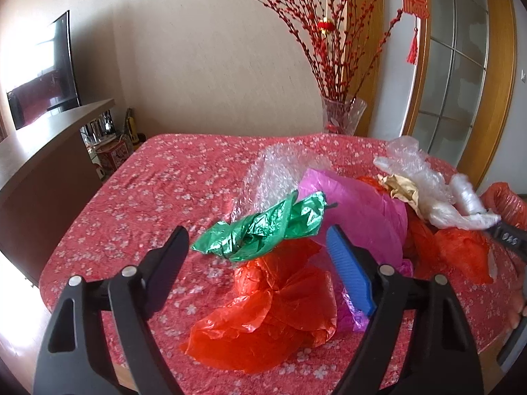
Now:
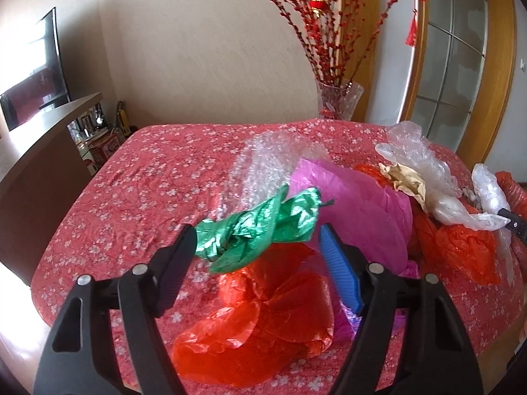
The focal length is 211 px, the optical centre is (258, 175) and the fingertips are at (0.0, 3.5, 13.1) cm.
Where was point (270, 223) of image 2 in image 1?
[282, 222]
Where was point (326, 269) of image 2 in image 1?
[331, 265]
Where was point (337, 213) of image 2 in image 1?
[339, 215]
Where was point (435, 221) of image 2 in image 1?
[430, 225]
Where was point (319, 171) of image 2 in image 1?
[324, 179]
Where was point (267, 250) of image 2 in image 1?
[279, 245]
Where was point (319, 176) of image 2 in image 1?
[325, 184]
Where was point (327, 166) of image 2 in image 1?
[331, 175]
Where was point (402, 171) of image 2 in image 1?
[398, 181]
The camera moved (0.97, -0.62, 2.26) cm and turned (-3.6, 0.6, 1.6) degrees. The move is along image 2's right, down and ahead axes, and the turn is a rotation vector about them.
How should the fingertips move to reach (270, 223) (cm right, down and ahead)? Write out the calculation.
Same point in image 1: (282, 222)
Lens distortion: small
Corrected for the turn = (282, 222) rotated by (3.6, -0.6, -1.6) degrees = (281, 208)
Shift in y = 208 - 223 = -15 px
Pixels from centre = 208 - 175 = 33 px
Depth = (focal length * move down - pixels from centre * move ahead) / shift = (211 * (-0.62) - 33 * 2.26) / (-15) = (-130.82 - 74.58) / (-15) = -205.4 / (-15) = 13.7 cm
Right of the camera = (x - centre x) * depth / focal length = (270 - 258) * 13.7 / 211 = 0.8 cm
Down from the camera = (y - centre y) * depth / focal length = (223 - 175) * 13.7 / 211 = 3.1 cm
From the fingertips = (right, down, depth) - fingertips = (0.8, 3.1, 13.7) - (0.0, 3.5, 13.1) = (0.8, -0.4, 0.6) cm
If I closed now, would that point be between the fingertips? maybe
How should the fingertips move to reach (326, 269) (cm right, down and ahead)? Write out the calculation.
Same point in image 1: (331, 265)
Lens distortion: significant, but it mostly cancels in the depth
Corrected for the turn = (331, 265) rotated by (3.6, -0.6, -1.6) degrees = (329, 247)
Shift in y = 247 - 269 = -22 px
Pixels from centre = 247 - 175 = 72 px
Depth = (focal length * move down - pixels from centre * move ahead) / shift = (211 * (-0.62) - 72 * 2.26) / (-22) = (-130.82 - 162.72) / (-22) = -293.54 / (-22) = 13.3 cm
Right of the camera ≈ 4.8 cm
Down from the camera ≈ 6.7 cm
From the fingertips = (right, down, depth) - fingertips = (4.8, 6.7, 13.3) - (0.0, 3.5, 13.1) = (4.8, 3.2, 0.2) cm
If I closed now, would that point be between the fingertips? no
